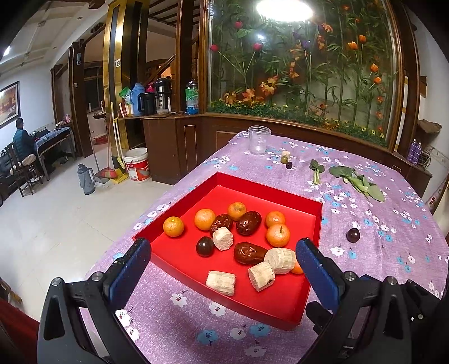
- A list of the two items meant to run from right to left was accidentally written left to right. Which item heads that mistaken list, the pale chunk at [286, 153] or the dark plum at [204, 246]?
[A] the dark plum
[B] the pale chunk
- [A] the dark plum
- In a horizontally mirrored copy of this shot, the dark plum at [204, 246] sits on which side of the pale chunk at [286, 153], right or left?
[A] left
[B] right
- [B] right
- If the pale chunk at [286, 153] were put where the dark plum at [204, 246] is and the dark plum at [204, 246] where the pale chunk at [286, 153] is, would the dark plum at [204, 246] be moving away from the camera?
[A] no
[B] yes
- [B] yes
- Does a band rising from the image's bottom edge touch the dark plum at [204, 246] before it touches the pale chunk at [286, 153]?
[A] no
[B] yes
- [B] yes
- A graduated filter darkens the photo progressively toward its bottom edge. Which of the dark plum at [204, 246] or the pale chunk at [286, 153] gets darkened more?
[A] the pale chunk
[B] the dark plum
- [B] the dark plum
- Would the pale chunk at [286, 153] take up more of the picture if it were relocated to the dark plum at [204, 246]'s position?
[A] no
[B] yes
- [B] yes
